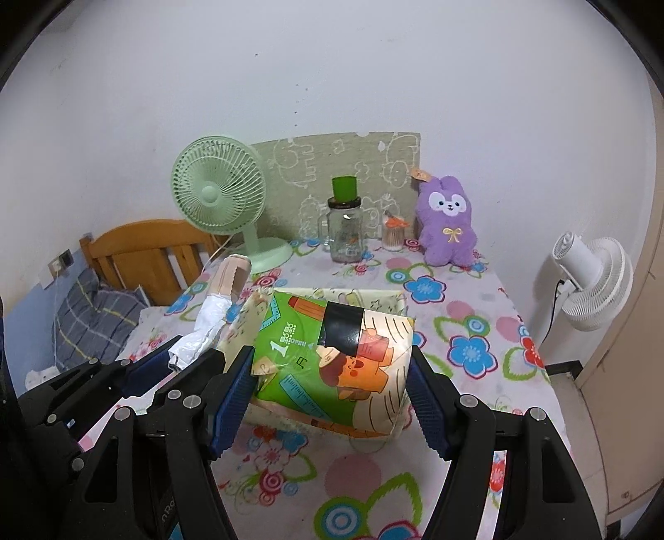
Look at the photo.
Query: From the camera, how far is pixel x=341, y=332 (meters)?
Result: 0.111
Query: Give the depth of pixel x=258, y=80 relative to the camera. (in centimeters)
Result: 48.3
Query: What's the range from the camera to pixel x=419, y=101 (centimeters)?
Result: 46.9
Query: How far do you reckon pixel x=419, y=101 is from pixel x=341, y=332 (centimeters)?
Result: 61.9
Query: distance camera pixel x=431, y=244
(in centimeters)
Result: 52.8
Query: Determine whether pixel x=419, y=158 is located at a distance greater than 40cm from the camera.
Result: yes
